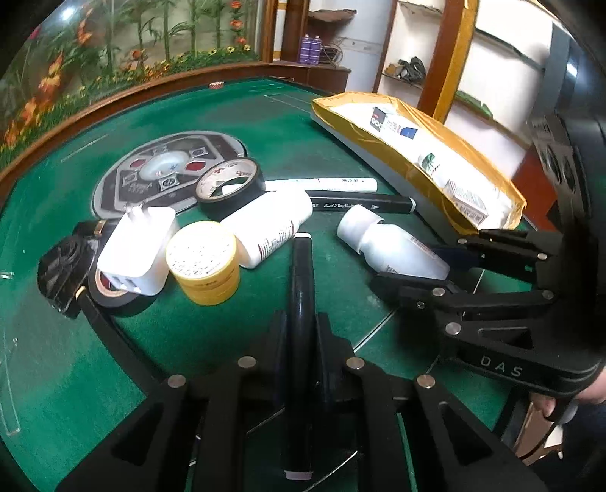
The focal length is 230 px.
Prompt: Estimate the distance that separates pixel (257, 290) and pixel (181, 122). (Unit: metres) Roughly is fine.
Response: 0.35 m

Prompt: Where in the image do you see a black marker, and how far from the camera (in metres)?
Response: (302, 288), 0.13 m

